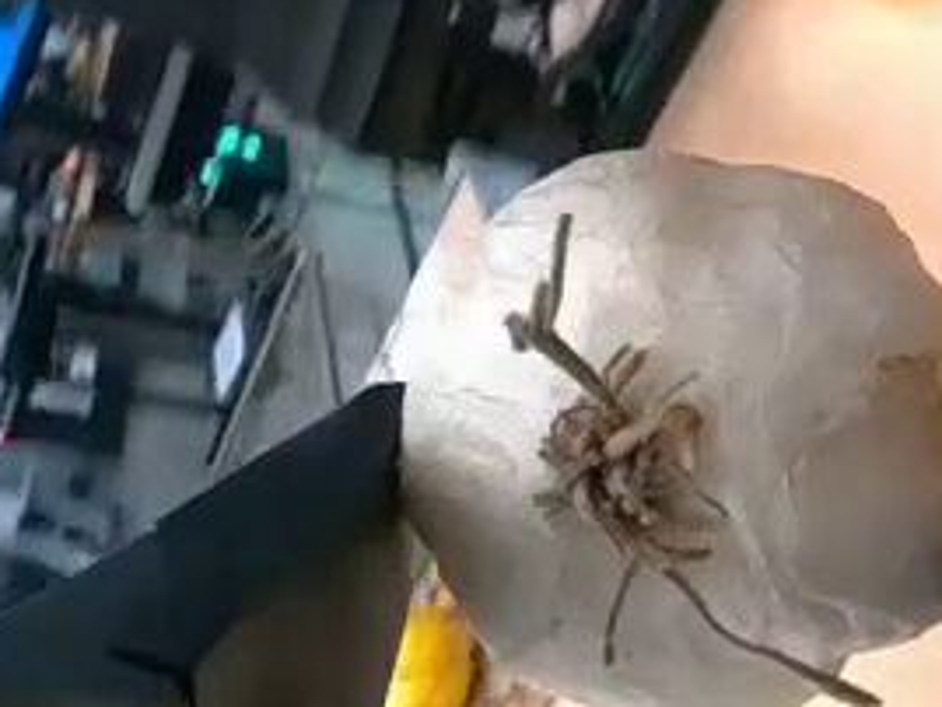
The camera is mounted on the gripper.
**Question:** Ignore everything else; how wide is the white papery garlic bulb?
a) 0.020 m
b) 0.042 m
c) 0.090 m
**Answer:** b)

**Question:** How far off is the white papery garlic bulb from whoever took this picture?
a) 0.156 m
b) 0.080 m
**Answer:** b)

